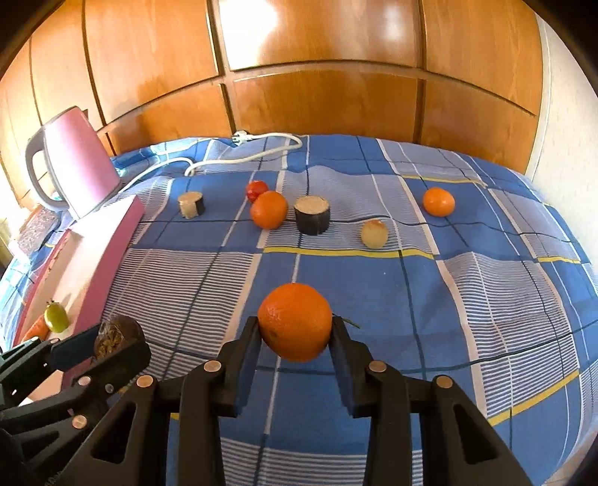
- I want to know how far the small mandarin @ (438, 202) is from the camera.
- about 21.1 centimetres
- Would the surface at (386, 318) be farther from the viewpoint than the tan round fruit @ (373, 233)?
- nope
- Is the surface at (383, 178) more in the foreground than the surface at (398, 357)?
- nope
